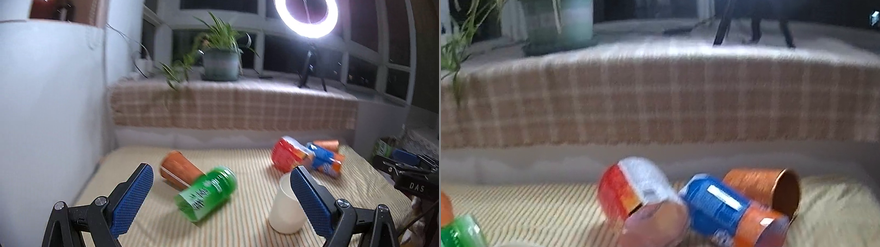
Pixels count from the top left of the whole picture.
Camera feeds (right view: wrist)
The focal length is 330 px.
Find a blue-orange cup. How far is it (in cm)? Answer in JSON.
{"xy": [731, 222], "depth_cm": 31.7}
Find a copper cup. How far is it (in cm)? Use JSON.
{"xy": [769, 187], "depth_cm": 34.4}
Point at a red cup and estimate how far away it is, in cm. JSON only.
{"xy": [643, 213], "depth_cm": 31.7}
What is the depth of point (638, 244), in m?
0.333
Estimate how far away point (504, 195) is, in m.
0.481
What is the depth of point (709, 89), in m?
0.442
